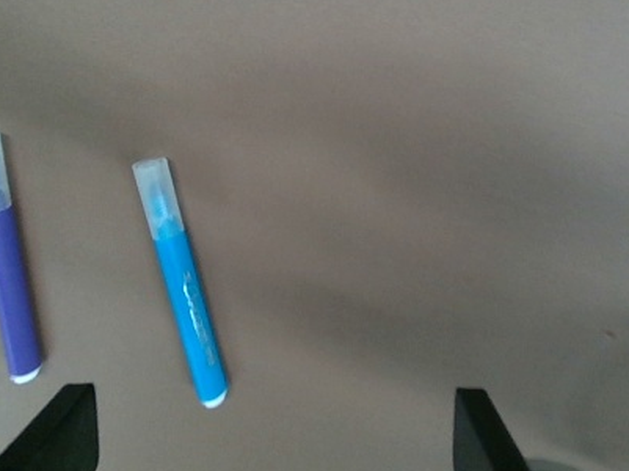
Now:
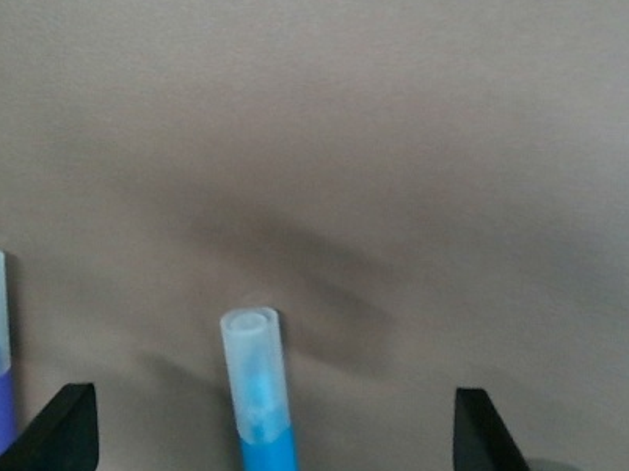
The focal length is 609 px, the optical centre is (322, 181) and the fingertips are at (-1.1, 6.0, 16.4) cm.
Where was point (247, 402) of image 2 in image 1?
[152, 214]
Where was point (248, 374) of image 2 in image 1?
[151, 195]
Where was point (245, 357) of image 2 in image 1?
[148, 185]
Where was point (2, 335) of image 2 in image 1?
[4, 183]
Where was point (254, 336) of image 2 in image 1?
[150, 172]
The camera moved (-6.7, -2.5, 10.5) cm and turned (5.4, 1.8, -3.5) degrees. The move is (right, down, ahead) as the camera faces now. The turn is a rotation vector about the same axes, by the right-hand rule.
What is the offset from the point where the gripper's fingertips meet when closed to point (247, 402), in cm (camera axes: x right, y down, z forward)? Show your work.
Same point in image 1: (152, 214)
Lens distortion: small
Corrected for the turn = (152, 214) rotated by (-5.4, -1.8, 3.5) degrees = (126, 261)
Parallax in y = 261 - 402 = -141 px
Pixels from centre = 261 - 181 = 80 px
Depth = (focal length * move down - pixels from centre * move ahead) / parallax = (609 * (-2.5) - 80 * 10.5) / (-141) = (-1522.5 - 840) / (-141) = -2362.5 / (-141) = 16.8 cm
Right of the camera = (x - centre x) * depth / focal length = (247 - 322) * 16.8 / 609 = -2.1 cm
Down from the camera = (y - centre y) * depth / focal length = (402 - 181) * 16.8 / 609 = 6.1 cm
From the fingertips = (right, down, depth) - fingertips = (-2.1, 6.1, 16.8) - (-1.1, 6.0, 16.4) = (-1.0, 0.1, 0.4) cm
Between the fingers? yes
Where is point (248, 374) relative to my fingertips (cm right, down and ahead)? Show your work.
Same point in image 1: (151, 195)
Lens distortion: small
Corrected for the turn = (151, 195) rotated by (-5.4, -1.8, 3.5) degrees = (127, 242)
Parallax in y = 242 - 374 = -132 px
Pixels from centre = 242 - 181 = 61 px
Depth = (focal length * move down - pixels from centre * move ahead) / parallax = (609 * (-2.5) - 61 * 10.5) / (-132) = (-1522.5 - 640.5) / (-132) = -2163 / (-132) = 16.4 cm
Right of the camera = (x - centre x) * depth / focal length = (248 - 322) * 16.4 / 609 = -2.0 cm
Down from the camera = (y - centre y) * depth / focal length = (374 - 181) * 16.4 / 609 = 5.2 cm
From the fingertips = (right, down, depth) - fingertips = (-2.0, 5.2, 16.4) - (-1.1, 6.0, 16.4) = (-0.9, -0.8, 0.0) cm
Between the fingers? yes
